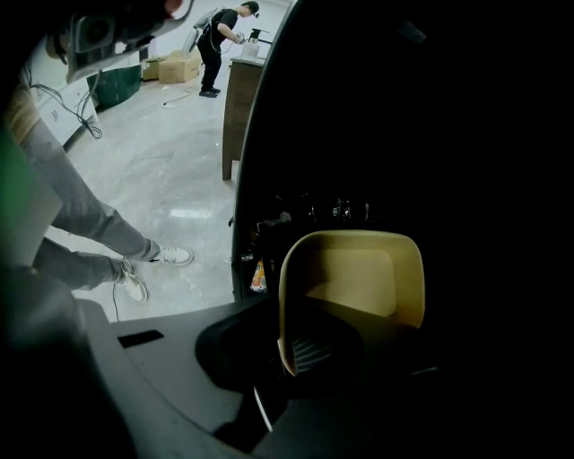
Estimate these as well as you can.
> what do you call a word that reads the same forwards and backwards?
a palindrome
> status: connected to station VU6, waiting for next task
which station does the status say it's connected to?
station VU6
> distance camera the dark wooden cabinet at pixel (240,108)
Use a full sentence.
In camera coordinates, the dark wooden cabinet at pixel (240,108) has a depth of 49.1 cm.
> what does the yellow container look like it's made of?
plastic, by the look of it
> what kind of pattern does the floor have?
it's pale and shiny with a faint grey marbled look.
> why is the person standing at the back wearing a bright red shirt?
the shirt is actually black
> Please tell me the depth of point (186,140) as seen from the camera. Tell me briefly.
Point (186,140) lies at roughly 96.2 cm from the camera.
